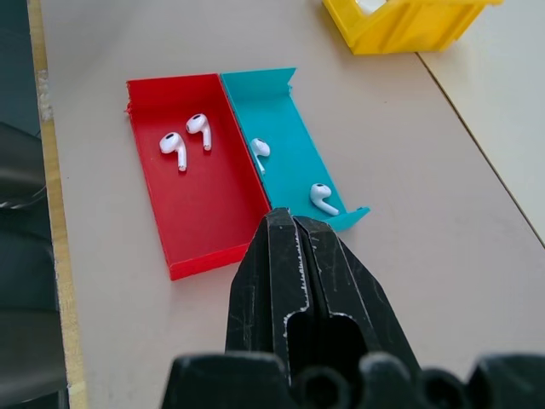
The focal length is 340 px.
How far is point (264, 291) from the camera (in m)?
0.063
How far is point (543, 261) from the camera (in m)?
0.306
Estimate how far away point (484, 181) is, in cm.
33.6
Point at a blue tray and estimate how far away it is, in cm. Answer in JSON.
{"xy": [261, 102], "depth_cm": 31.7}
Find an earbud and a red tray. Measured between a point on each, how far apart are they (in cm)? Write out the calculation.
Earbud: pixel (320, 192), depth ≈ 27.7 cm
Red tray: pixel (210, 206), depth ≈ 25.5 cm
Offset across the image ≈ 8.7 cm
Depth offset = 27.7 - 25.5 = 2.2 cm
Distance = sqrt(offset across the image^2 + depth offset^2) = sqrt(8.7^2 + 2.2^2) = 9.0 cm
